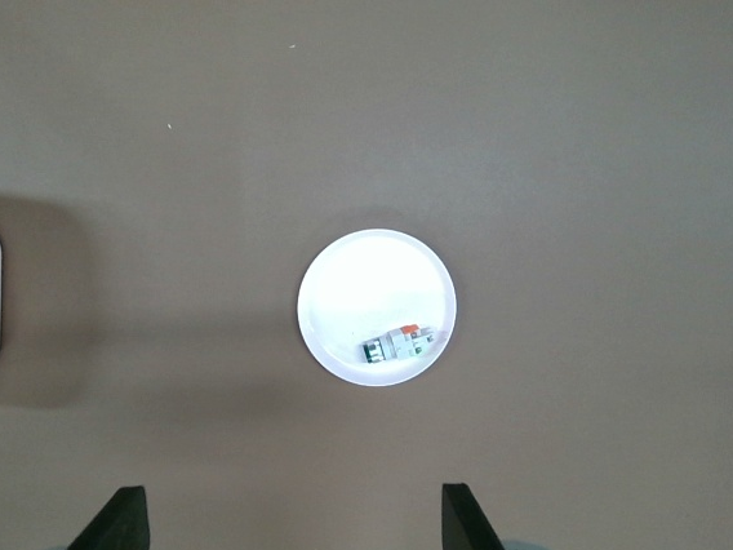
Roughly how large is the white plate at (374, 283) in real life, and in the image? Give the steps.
Actual size ≈ 18.6 cm
Opposite edges: (297, 307), (456, 307)
Size in pixels = 456 - 297 = 159 px
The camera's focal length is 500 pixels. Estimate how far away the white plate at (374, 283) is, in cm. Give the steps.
Distance = focal length × actual size / size in pixels = 500 × 18.6 / 159 = 58.5 cm
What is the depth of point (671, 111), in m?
0.562
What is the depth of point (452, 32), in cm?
55.7
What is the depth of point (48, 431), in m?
0.628
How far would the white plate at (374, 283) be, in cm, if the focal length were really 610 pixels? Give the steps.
Distance = focal length × actual size / size in pixels = 610 × 18.6 / 159 = 71.4 cm
